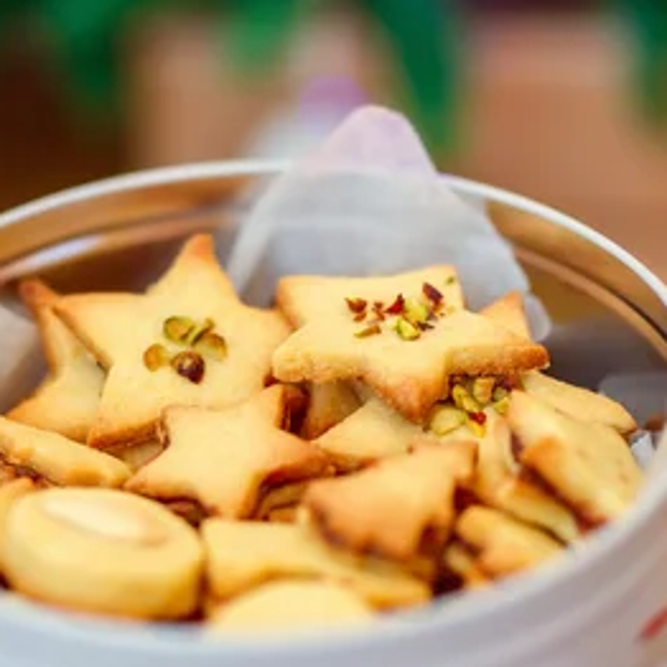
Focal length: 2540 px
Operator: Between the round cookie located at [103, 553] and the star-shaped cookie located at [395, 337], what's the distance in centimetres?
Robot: 11.0 centimeters
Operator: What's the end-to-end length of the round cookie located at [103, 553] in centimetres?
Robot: 4.0 centimeters
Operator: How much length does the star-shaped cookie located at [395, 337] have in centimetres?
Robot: 5.9 centimeters
